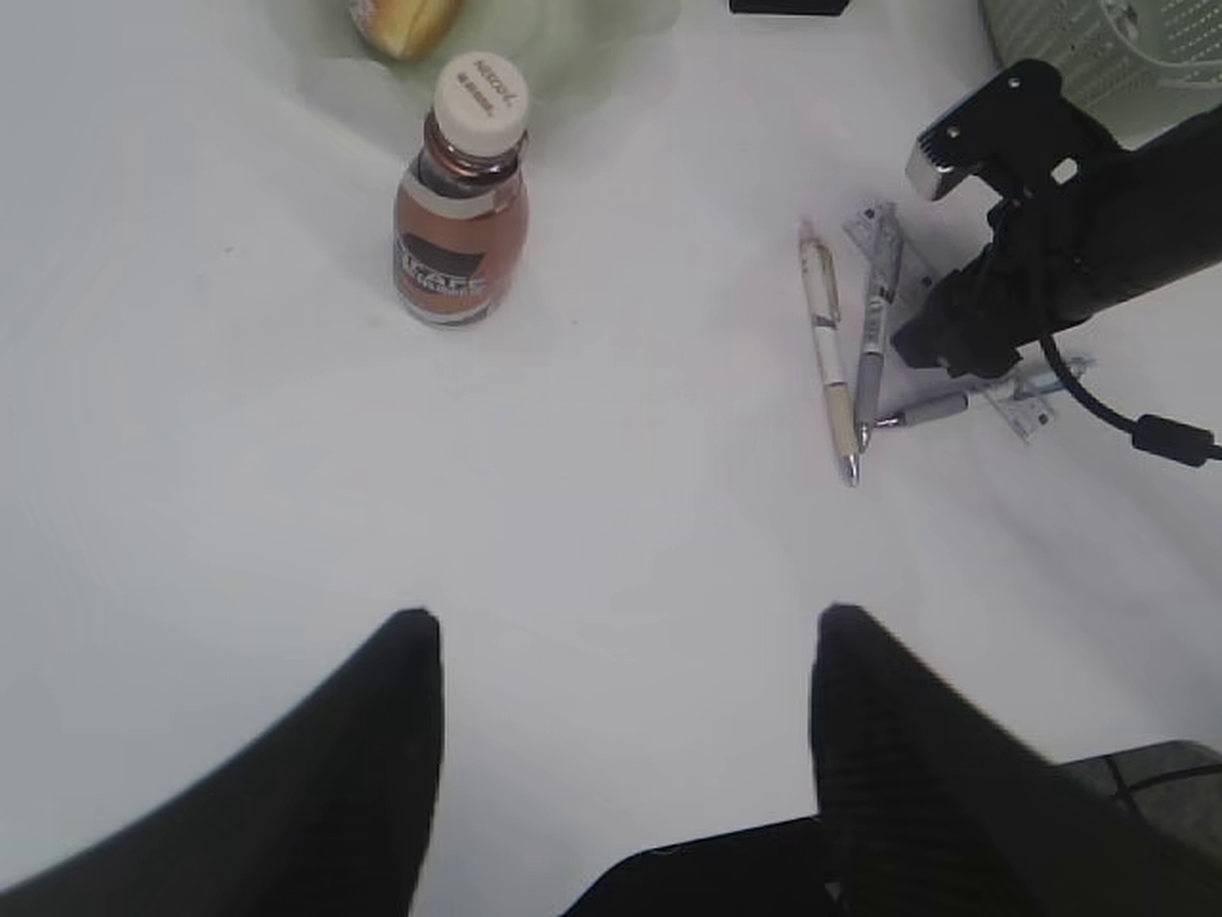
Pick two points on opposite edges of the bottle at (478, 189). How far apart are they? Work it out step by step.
Physical size ≈ 5.1 cm
Edges: (400, 187), (524, 191)
Size in the image = √((524 − 400)² + (191 − 187)²) = 124 px
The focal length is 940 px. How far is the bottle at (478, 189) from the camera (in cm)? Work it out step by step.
Depth = focal length × physical size ÷ size in the image = 940 × 5.1 ÷ 124 = 38.7 cm
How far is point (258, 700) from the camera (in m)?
0.410
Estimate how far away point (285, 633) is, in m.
0.418
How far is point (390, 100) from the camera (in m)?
0.484
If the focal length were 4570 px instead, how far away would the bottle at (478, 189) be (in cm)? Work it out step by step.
Depth = focal length × physical size ÷ size in the image = 4570 × 5.1 ÷ 124 = 188.0 cm
